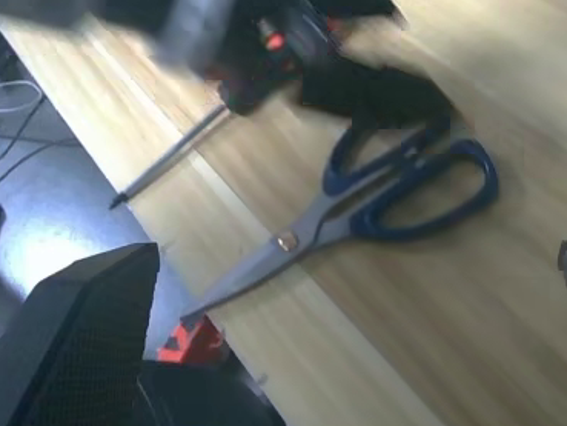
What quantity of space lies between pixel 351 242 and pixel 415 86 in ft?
0.314

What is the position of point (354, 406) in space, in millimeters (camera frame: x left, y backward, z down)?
(-32, -274, 87)

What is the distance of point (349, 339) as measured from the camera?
0.947 ft

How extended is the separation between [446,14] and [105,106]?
22.5 cm

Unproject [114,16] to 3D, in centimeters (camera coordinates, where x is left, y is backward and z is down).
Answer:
(5.6, -20.2, -6.6)

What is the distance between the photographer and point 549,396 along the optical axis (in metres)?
0.252

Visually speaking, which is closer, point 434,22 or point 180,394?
point 434,22

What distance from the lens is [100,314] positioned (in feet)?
0.263

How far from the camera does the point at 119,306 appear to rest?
0.087m

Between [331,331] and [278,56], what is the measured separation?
0.136 meters

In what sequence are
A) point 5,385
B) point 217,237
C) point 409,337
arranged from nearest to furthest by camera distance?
point 5,385
point 409,337
point 217,237

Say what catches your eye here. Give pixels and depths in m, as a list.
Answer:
- screwdriver (215, 117): 0.371 m

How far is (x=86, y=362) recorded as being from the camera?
0.248 ft

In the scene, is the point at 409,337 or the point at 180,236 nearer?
the point at 409,337

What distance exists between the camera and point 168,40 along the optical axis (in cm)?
20.8

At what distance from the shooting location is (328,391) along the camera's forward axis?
0.922 feet

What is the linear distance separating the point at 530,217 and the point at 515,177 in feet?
0.075

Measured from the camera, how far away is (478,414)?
10.15 inches
